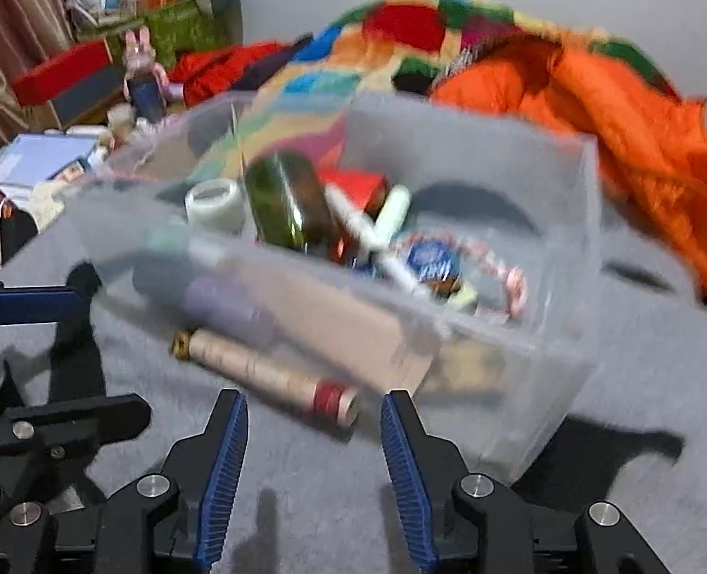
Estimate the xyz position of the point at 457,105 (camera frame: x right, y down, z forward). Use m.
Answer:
(0.113, -0.191, 0.425)

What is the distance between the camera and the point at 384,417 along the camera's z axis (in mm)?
116

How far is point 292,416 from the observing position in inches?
6.98

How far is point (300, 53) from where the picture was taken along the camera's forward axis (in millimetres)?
718

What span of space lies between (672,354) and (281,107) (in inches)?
11.33

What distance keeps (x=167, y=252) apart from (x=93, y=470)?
0.101 m

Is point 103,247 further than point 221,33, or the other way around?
point 221,33

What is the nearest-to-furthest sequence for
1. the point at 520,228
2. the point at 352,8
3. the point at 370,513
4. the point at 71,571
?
the point at 71,571 → the point at 370,513 → the point at 520,228 → the point at 352,8

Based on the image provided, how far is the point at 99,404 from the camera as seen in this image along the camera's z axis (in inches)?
4.81

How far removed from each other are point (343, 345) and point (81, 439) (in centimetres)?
9.5

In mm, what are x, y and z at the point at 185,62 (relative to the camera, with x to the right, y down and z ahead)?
(-499, -697, 1141)

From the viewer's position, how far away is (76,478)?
14.7cm

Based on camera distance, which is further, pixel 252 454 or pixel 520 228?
pixel 520 228

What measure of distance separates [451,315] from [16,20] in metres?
2.071

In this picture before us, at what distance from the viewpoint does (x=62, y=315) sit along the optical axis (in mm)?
186

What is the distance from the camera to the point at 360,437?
17.0 centimetres

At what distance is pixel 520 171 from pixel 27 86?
124.7cm

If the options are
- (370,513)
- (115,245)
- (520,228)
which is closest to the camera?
(370,513)

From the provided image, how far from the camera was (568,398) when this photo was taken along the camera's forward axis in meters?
0.116

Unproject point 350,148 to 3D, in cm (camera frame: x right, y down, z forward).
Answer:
(-0.1, -9.2, 27.9)

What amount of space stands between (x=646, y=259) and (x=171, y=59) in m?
1.605

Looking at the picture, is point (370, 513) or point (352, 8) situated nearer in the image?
point (370, 513)

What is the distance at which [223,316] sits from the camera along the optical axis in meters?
0.182
